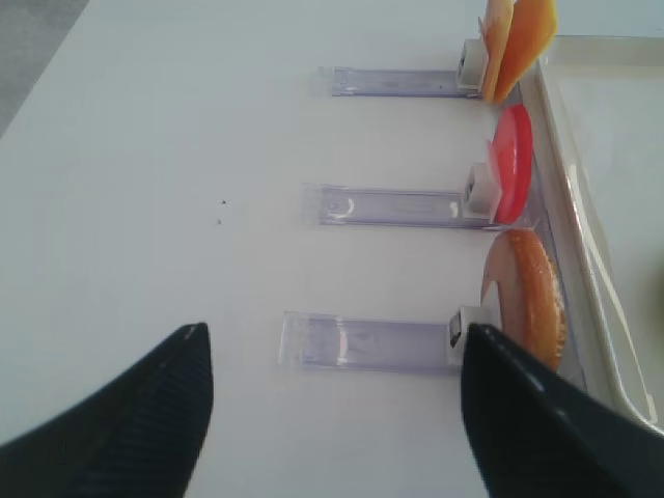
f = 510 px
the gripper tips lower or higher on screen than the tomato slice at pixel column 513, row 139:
lower
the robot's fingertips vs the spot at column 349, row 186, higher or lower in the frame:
lower
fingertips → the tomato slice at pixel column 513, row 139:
25.5 cm
